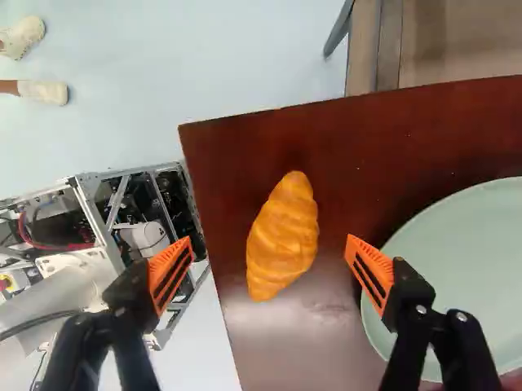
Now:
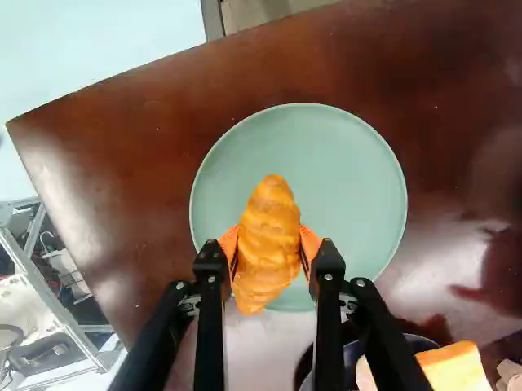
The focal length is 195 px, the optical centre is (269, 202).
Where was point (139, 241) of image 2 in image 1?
hidden
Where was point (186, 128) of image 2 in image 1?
[393, 174]
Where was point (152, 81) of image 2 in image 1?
[374, 115]
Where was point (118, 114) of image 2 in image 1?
[320, 145]
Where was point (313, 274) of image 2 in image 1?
on the gripper
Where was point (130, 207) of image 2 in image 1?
hidden
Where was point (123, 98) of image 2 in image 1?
[332, 128]
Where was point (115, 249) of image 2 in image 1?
hidden
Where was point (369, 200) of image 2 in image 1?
out of view
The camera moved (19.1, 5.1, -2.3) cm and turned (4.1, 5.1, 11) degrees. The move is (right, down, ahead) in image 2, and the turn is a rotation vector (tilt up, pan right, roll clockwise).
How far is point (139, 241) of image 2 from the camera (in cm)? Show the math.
Match in image 1: hidden, so can't triangulate
Estimated depth ≈ 24.8 cm
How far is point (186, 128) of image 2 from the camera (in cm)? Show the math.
Match in image 1: (393, 174)
Lens distortion: small
With the camera's turn undone = (393, 174) rotated by (-4.1, -5.1, -11) degrees = (363, 169)
Disparity in x = 363 − 186 = 177 px
Pixels from centre = 363 − 269 = 94 px
Depth = (focal length × move right − pixels from centre × move ahead) ÷ disparity = (195 × 19.1 − 94 × (-2.3)) ÷ 177 = (3724.5 − (-216.2)) ÷ 177 = 3940.7 ÷ 177 = 22.3 cm
